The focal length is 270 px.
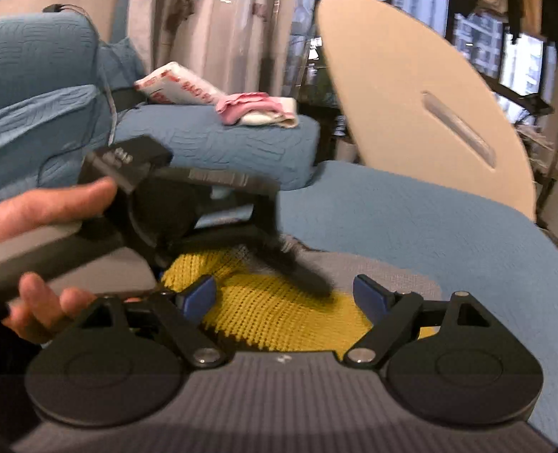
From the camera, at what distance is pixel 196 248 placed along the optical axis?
0.536 feet

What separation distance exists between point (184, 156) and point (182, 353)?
440mm

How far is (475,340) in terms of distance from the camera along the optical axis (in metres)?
0.053

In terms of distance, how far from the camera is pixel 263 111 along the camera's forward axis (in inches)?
18.34

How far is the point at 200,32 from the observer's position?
39.30 inches

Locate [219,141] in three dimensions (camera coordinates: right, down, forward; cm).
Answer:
(-10.5, -15.0, 44.2)

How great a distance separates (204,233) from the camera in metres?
0.165

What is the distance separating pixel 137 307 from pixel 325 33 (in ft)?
2.944

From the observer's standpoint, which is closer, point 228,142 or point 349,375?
point 349,375

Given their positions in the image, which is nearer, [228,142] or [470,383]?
[470,383]

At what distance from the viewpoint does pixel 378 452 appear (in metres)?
0.031

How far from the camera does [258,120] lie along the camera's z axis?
456 millimetres

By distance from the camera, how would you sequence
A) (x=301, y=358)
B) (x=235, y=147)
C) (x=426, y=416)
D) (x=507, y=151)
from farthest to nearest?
(x=507, y=151)
(x=235, y=147)
(x=301, y=358)
(x=426, y=416)

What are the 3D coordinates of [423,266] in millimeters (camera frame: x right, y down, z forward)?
(164, 45, 268)

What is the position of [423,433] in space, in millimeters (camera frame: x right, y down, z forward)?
(27, 38, 32)

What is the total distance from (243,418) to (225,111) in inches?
19.25

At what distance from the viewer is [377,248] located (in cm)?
29.7

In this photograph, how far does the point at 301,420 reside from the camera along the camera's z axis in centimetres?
4.0

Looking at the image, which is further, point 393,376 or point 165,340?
point 165,340

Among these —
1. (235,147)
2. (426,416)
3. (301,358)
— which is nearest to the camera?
(426,416)

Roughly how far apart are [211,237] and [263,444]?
0.139 metres

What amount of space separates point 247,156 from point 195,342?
40.5 centimetres

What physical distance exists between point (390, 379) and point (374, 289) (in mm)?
64
